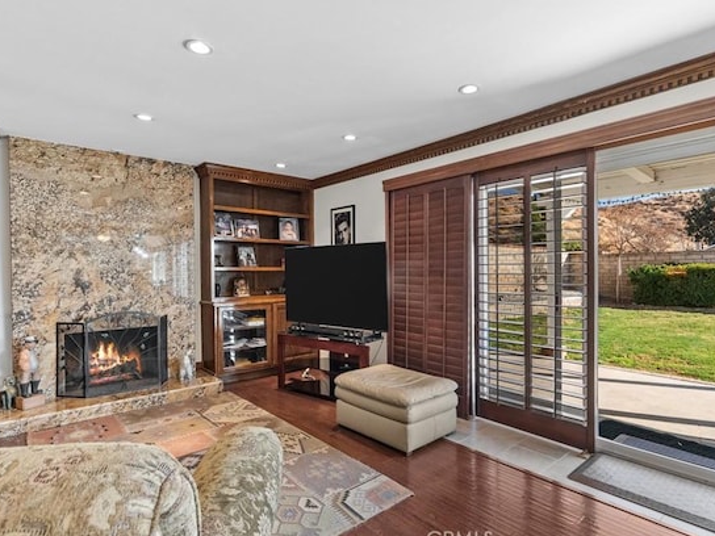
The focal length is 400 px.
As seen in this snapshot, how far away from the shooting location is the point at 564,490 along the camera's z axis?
91.4 inches

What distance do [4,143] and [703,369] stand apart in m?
6.05

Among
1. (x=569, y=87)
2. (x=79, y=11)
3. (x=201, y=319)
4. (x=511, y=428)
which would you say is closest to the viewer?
(x=79, y=11)

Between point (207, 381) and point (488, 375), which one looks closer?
point (488, 375)

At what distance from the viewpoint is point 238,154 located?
4077 millimetres

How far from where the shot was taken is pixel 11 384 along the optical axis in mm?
3482

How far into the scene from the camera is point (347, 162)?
14.4 ft

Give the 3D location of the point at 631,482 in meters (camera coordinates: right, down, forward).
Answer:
(1.67, 1.31, 2.38)

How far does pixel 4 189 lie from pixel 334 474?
3.80m

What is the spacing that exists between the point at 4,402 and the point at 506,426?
426cm

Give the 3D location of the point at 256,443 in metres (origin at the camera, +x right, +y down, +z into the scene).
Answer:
(-0.32, 0.56, 1.27)

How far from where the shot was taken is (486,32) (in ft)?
6.31

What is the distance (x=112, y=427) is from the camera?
333 cm

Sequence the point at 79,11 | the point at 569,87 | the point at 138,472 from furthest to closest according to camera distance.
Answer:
the point at 569,87
the point at 79,11
the point at 138,472

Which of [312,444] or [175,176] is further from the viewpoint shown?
[175,176]

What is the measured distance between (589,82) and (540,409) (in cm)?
232

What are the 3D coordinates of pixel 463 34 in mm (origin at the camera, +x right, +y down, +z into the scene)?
(522, -1150, 1947)

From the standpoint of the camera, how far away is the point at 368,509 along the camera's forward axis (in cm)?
219

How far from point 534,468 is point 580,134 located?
2283mm

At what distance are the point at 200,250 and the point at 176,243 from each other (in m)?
0.30

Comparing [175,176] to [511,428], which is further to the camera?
[175,176]

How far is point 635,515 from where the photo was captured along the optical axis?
2080 millimetres

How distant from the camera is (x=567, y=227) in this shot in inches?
113
